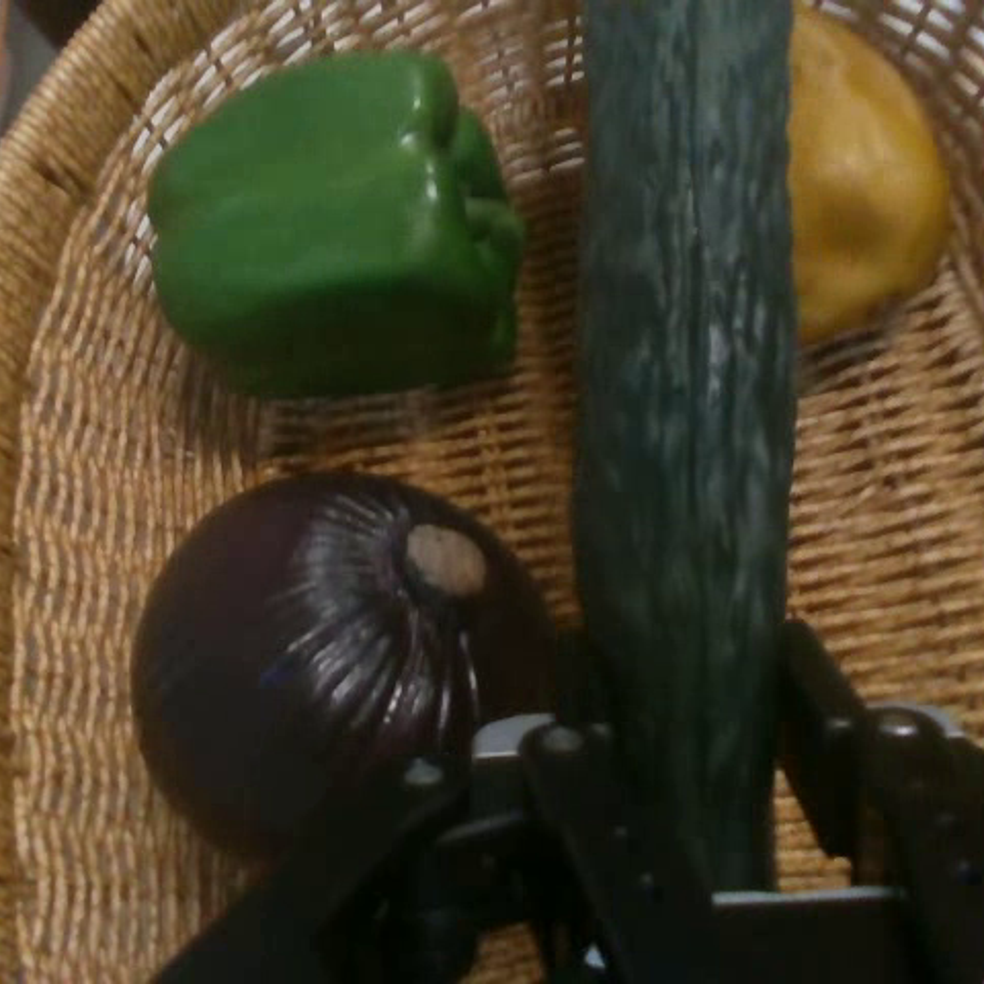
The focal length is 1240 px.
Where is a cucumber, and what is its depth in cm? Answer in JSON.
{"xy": [687, 288], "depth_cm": 16.1}
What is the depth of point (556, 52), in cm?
32.1
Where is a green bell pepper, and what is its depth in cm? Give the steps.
Location: (337, 257)
Edges: (158, 241), (511, 209)
Size in the image = √((511 - 158)² + (241 - 209)²) = 354 px
Real size ≈ 8.0 cm
Depth = focal length · real size / size in the image = 1240 · 8.0 / 354 = 28.0 cm
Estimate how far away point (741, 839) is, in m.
0.162
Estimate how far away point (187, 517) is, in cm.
30.6
